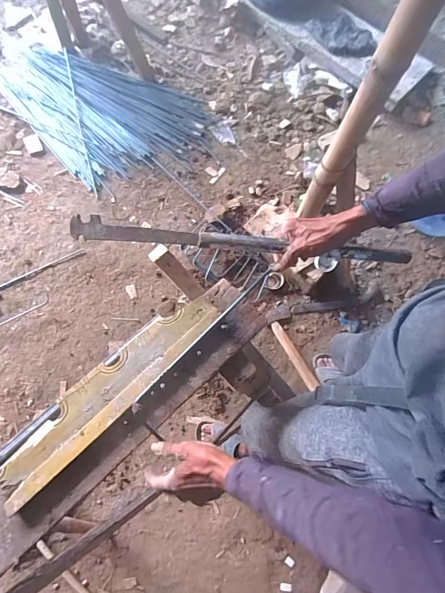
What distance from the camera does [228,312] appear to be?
2.024 ft

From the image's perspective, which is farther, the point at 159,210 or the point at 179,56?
the point at 179,56

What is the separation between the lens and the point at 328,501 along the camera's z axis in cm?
38.4

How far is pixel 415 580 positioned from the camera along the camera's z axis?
0.291 meters

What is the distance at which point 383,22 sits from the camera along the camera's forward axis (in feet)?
6.774

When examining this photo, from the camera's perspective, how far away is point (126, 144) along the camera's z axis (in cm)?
169.7

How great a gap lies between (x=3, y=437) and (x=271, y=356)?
106.6 centimetres

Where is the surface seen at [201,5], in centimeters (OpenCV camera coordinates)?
(-12.7, -166.4, 207.0)

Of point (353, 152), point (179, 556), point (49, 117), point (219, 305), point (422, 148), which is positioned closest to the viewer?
point (219, 305)

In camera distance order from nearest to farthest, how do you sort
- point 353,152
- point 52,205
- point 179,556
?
point 353,152 → point 179,556 → point 52,205

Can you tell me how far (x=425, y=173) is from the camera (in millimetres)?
482

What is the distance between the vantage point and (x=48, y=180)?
1.618 meters

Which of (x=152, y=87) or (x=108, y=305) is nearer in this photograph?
(x=108, y=305)

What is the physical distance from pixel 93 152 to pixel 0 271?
690 millimetres

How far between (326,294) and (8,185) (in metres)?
1.510

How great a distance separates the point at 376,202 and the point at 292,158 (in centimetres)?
140.5

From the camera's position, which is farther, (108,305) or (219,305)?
(108,305)

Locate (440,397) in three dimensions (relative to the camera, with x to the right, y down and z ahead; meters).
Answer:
(0.201, 0.095, 0.347)

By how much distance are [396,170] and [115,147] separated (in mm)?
1389

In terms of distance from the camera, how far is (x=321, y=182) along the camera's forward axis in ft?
3.706

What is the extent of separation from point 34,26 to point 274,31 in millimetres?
1368

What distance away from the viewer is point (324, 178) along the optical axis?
111.9cm

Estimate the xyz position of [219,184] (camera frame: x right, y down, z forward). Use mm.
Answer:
(-19, -526, 1689)
